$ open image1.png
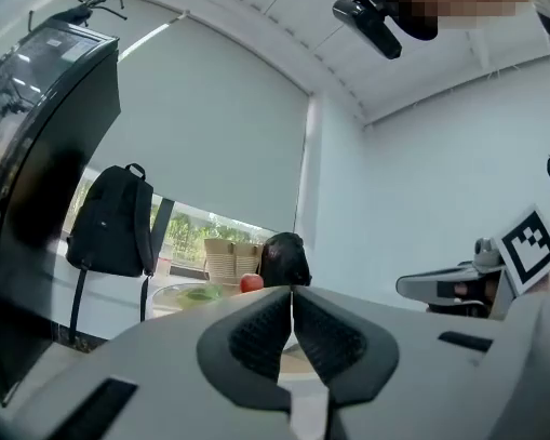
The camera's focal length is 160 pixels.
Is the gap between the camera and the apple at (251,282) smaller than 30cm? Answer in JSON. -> {"answer": false}
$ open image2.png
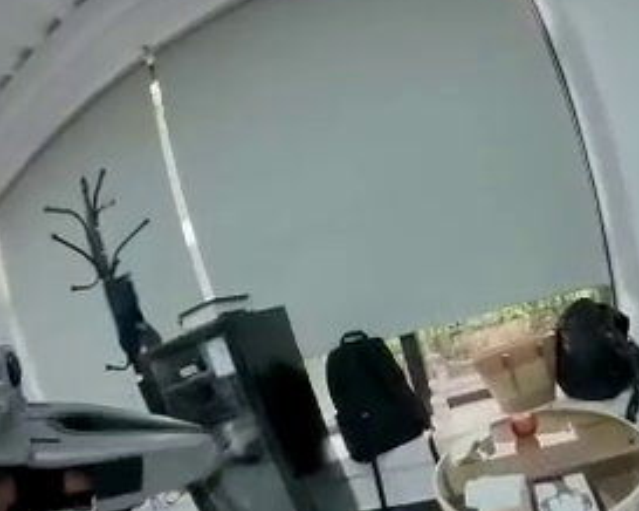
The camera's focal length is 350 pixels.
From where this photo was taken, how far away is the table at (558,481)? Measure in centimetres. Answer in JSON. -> {"answer_cm": 58}
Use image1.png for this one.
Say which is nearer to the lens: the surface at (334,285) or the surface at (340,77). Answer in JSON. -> {"answer": "surface at (334,285)"}
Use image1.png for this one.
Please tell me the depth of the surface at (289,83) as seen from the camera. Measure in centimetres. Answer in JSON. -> {"answer_cm": 159}
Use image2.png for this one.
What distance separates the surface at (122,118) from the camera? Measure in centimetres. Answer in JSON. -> {"answer_cm": 203}
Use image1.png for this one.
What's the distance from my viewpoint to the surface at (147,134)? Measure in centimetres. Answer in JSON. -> {"answer_cm": 79}
